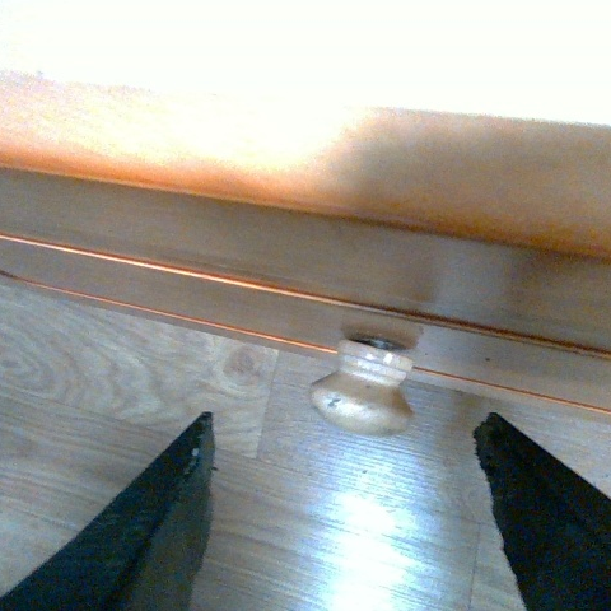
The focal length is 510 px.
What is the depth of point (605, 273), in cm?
6.1
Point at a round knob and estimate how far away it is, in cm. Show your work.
Pixel: (363, 388)
Endpoints: (360, 339), (360, 433)
Span in pixels = 433 - 339 = 94 px
Actual span ≈ 2.1 cm
Distance = focal length * actual span / span in pixels = 510 * 2.1 / 94 = 11.4 cm
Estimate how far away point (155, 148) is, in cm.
6.2
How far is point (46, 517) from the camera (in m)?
0.473
